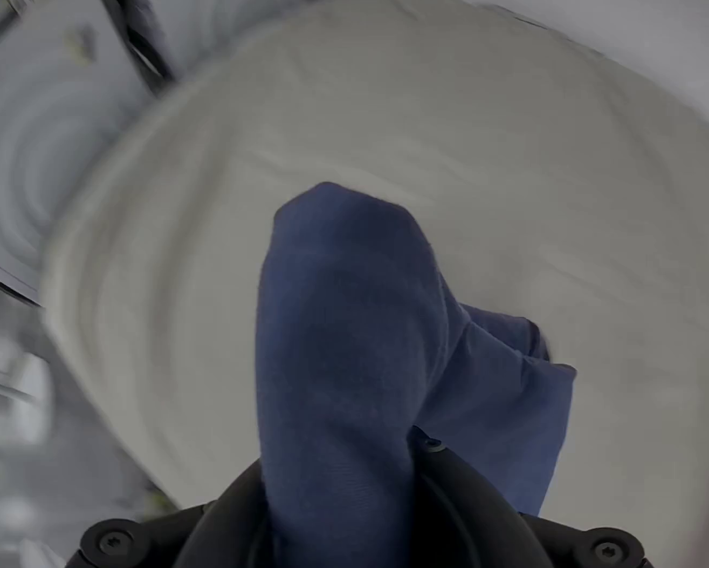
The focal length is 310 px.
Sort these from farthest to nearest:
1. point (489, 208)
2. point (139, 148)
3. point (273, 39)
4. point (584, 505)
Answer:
point (273, 39) → point (139, 148) → point (489, 208) → point (584, 505)

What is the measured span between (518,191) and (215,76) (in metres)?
0.564

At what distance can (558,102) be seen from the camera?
32.9 centimetres

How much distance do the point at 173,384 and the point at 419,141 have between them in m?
0.345

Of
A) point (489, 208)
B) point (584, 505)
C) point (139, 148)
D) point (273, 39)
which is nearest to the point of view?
point (584, 505)

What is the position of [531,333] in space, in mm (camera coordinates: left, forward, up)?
(-133, 204, -37)

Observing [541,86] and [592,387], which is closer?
[592,387]

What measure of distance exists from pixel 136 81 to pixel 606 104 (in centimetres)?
91.8

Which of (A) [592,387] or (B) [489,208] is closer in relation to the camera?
(A) [592,387]

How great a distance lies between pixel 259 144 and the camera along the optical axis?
34.1cm

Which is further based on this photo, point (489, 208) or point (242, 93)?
point (242, 93)

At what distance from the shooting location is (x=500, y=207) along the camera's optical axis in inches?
10.22

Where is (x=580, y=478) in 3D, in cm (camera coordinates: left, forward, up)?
(-16.5, 15.4, -14.3)

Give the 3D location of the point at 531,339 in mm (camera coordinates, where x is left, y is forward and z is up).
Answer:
(-132, 202, -41)

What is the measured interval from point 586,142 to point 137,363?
0.574 meters

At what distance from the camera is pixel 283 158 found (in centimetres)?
32.4

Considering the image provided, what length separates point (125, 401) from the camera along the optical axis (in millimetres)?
254

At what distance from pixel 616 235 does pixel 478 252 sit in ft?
0.518

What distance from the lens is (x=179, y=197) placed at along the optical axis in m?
0.327

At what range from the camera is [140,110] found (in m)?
0.524

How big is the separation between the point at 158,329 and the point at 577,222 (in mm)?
421

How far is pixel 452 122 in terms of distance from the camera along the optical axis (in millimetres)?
317

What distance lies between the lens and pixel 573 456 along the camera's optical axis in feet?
0.536
